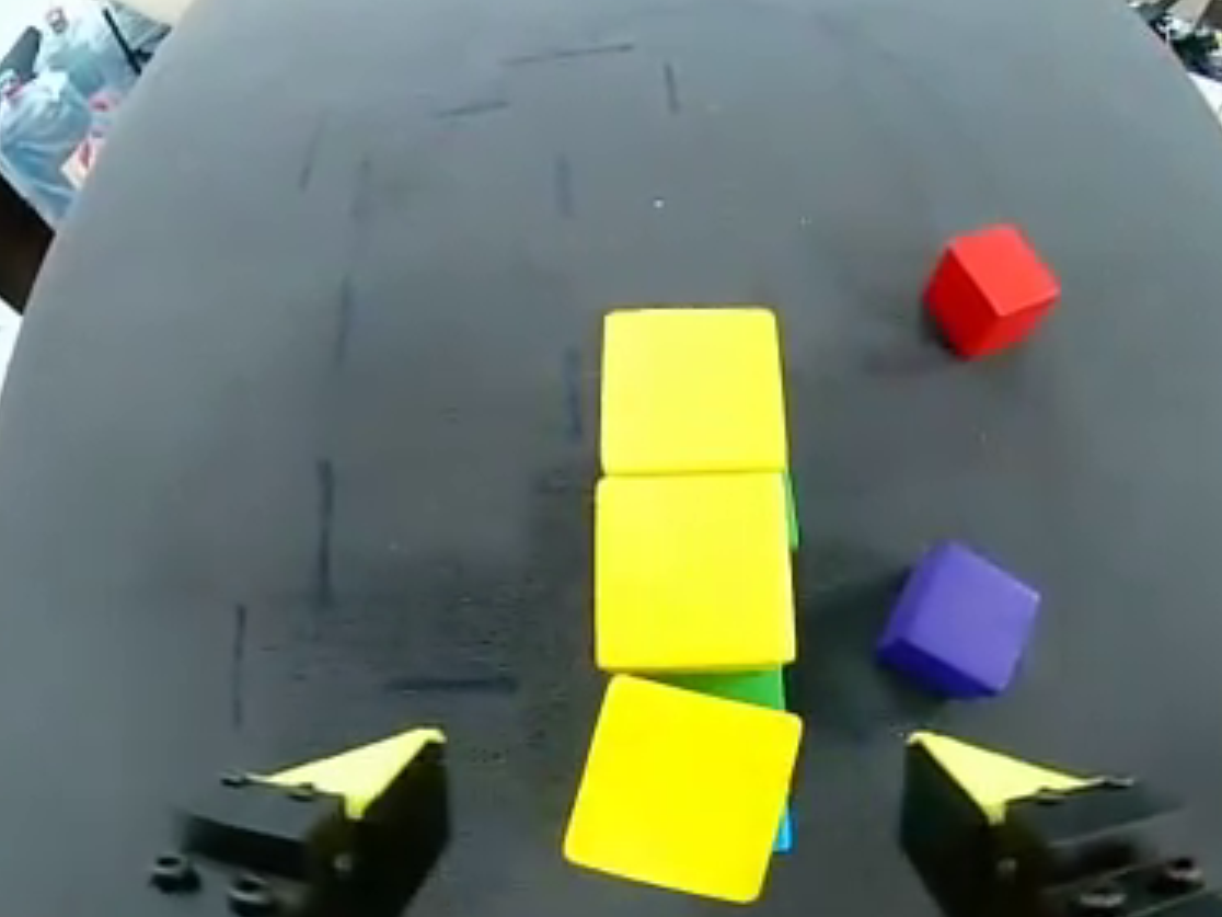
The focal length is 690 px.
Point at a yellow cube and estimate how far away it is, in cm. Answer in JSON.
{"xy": [694, 392], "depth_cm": 11.5}
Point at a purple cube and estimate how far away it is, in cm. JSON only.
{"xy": [957, 629], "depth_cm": 16.1}
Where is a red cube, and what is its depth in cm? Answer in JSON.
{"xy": [993, 290], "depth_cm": 19.4}
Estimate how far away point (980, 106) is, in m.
0.266
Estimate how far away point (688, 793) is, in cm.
9.4
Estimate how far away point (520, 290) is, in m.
0.228
